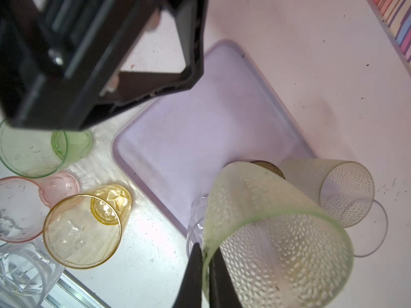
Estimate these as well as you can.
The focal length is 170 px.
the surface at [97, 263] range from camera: 20.0 cm
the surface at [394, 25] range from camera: 34.9 cm
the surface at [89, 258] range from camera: 20.8 cm
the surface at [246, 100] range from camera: 30.2 cm
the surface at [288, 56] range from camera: 31.0 cm
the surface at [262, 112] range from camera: 30.8 cm
